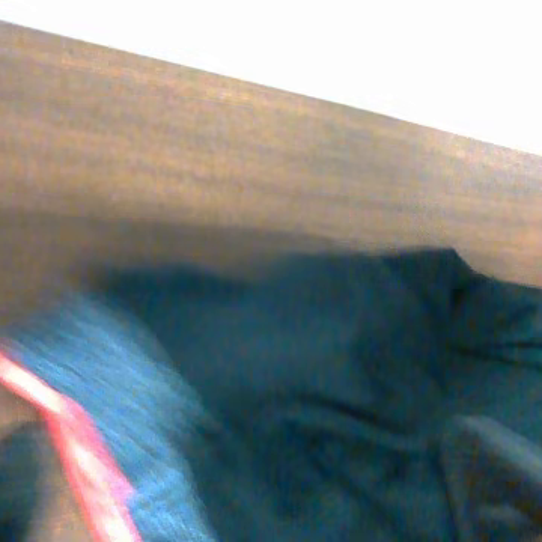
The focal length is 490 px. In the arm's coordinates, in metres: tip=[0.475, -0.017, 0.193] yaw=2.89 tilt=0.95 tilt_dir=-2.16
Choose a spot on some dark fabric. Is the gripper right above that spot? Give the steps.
Dark fabric: at (334, 354)
Where the gripper would land: (92, 472)
Error right in the image ≈ 0.164 m
Error up in the image ≈ 0.085 m
Image right, in the arm's axes = (cos(yaw), sin(yaw)) = (cos(2.89), sin(2.89)) = (-0.969, 0.249)
Image up, in the arm's axes = (-sin(yaw), cos(yaw)) = (-0.249, -0.969)
Move = error right · image right + error up · image up = 0.164 · (-0.969, 0.249) + 0.085 · (-0.249, -0.969) = (-0.180, -0.042) m
New position = tip + move = (0.475, -0.017) + (-0.180, -0.042) = (0.295, -0.059) m
Distance to move = √((-0.180)² + (-0.042)²) = 0.185 m
Lined up (within 0.02 m)? 0.185 ≥ 0.02, so no
